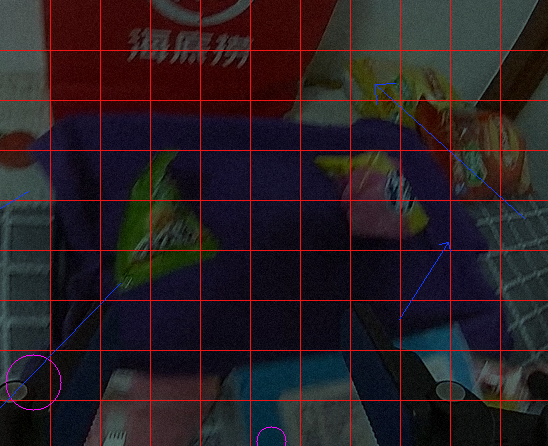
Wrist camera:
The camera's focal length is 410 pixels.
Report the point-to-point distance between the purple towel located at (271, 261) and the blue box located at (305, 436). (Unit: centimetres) 14.4
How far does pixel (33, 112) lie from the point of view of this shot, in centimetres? 32.2
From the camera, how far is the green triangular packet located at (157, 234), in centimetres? 25.1
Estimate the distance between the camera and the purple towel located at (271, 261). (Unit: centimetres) 30.5
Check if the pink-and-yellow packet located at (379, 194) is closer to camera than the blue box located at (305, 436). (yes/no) No.
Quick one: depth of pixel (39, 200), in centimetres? 27.4
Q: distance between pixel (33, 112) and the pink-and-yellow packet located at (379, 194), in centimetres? 31.1
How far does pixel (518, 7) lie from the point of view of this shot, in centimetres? 51.3
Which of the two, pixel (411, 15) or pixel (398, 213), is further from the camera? pixel (411, 15)
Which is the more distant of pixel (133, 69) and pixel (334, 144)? pixel (334, 144)
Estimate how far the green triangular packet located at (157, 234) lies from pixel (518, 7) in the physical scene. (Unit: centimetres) 64.3
